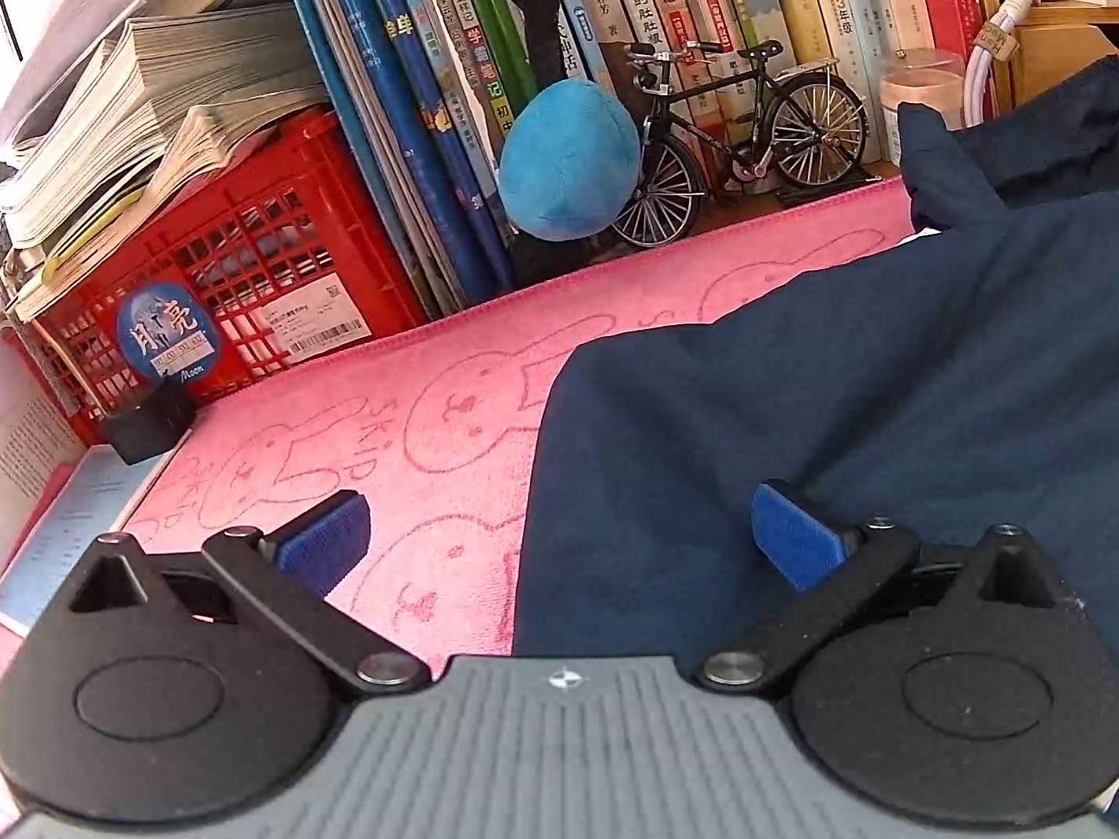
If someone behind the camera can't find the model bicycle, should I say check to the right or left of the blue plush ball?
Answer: Right.
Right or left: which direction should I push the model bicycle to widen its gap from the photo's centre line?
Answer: Right.
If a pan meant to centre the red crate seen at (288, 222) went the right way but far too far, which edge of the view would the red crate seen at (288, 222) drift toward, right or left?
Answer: Right.
